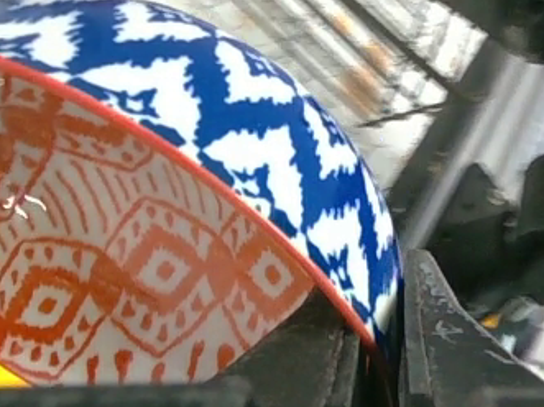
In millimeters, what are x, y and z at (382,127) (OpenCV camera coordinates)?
(86, -59, 543)

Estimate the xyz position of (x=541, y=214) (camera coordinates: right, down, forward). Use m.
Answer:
(0.168, 0.007, 0.422)

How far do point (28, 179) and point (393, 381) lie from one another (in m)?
0.09

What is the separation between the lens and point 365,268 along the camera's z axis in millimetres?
102

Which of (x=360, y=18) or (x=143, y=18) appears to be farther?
(x=360, y=18)

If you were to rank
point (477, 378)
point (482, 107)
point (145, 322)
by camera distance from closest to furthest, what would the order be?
1. point (477, 378)
2. point (145, 322)
3. point (482, 107)

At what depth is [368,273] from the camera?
0.10 m

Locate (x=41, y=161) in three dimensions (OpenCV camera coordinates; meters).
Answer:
(-0.047, -0.009, 0.159)

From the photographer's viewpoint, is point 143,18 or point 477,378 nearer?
point 477,378

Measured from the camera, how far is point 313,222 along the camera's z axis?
97mm

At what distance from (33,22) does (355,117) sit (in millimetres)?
442

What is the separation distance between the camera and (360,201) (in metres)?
0.11

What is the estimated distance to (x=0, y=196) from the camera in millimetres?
163

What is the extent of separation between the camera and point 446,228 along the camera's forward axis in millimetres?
526

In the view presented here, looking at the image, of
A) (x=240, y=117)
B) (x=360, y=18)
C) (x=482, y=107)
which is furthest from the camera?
(x=482, y=107)

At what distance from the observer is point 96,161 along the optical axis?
6.23 inches

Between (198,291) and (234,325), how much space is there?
0.01 metres

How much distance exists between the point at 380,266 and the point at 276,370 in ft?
0.10

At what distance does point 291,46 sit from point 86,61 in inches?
16.90

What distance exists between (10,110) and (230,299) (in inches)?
2.34

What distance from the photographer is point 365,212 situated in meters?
0.11

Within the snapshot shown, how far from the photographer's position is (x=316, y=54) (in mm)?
523

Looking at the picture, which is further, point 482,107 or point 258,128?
point 482,107
